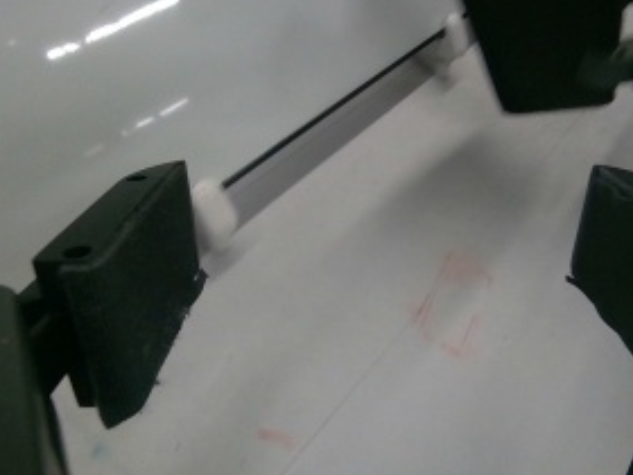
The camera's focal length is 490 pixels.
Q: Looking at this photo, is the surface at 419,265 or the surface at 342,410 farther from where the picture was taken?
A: the surface at 419,265
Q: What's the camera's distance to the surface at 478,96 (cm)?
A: about 28.4 cm
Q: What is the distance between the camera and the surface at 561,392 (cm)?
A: about 20.5 cm
